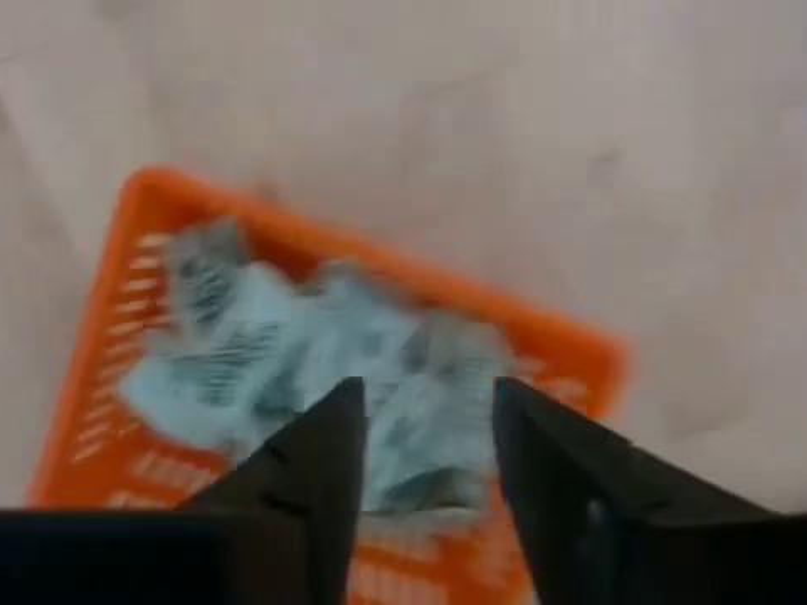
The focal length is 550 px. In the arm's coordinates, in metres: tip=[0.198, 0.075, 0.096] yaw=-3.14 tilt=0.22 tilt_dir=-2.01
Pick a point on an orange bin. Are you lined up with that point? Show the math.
Orange bin: pixel (128, 286)
Going straight down, the gripper lands at: (387, 326)
Offset right in the picture ≈ -0.080 m
Offset up in the picture ≈ 0.015 m
Picture right, in the arm's axes = (cos(yaw), sin(yaw)) = (cos(-3.14), sin(-3.14)) = (-1.000, -0.002)
Picture up, in the arm's axes = (-sin(yaw), cos(yaw)) = (0.002, -1.000)
Move = offset right × picture right + offset up × picture up = -0.080 × (-1.000, -0.002) + 0.015 × (0.002, -1.000) = (0.080, -0.015) m
New position = tip + move = (0.198, 0.075) + (0.080, -0.015) = (0.278, 0.060) m
Length of the move = √(0.080² + (-0.015)²) = 0.081 m
Lined up (within 0.02 m)? 0.081 ≥ 0.02, so no
